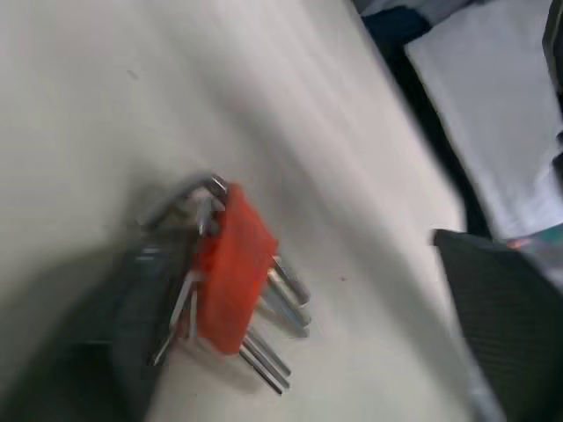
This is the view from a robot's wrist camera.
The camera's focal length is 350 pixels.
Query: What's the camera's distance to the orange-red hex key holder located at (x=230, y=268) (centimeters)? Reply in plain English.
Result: Seen from the camera, the orange-red hex key holder located at (x=230, y=268) lies at a depth of 8.9 cm.
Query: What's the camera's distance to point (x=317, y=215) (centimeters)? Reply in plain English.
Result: Seen from the camera, point (x=317, y=215) lies at a depth of 17.1 cm.
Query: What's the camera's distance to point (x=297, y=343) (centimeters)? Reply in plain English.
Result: Seen from the camera, point (x=297, y=343) lies at a depth of 12.2 cm.
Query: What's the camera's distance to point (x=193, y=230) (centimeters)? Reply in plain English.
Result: Seen from the camera, point (x=193, y=230) lies at a depth of 9.0 cm.
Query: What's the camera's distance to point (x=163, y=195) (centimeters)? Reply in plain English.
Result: Seen from the camera, point (x=163, y=195) lies at a depth of 9.5 cm.
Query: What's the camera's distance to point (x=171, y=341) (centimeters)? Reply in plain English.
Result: Seen from the camera, point (x=171, y=341) lies at a depth of 8.1 cm.
